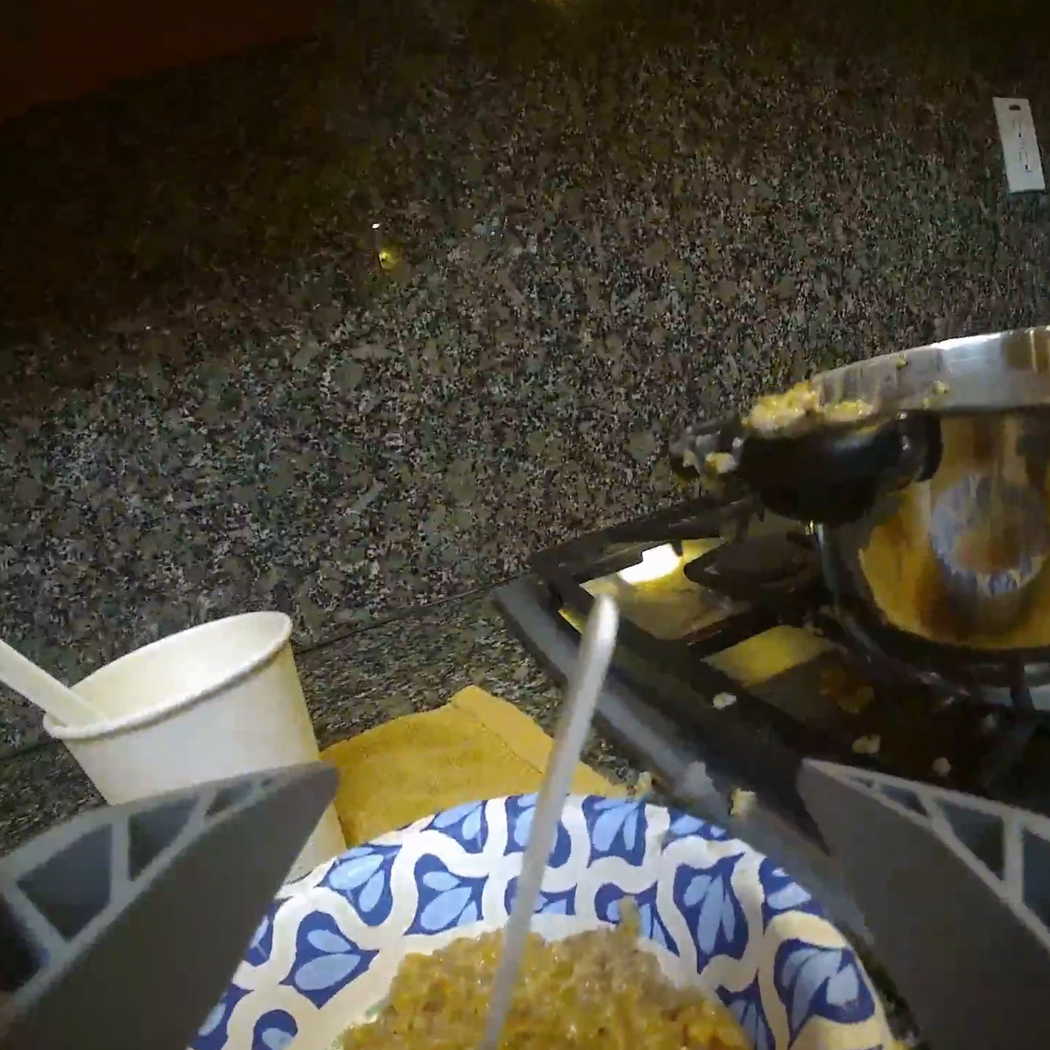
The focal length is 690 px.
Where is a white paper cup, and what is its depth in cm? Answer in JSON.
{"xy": [198, 707], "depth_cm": 20.1}
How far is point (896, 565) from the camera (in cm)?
22.8
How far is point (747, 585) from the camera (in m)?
0.396
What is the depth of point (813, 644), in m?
0.330
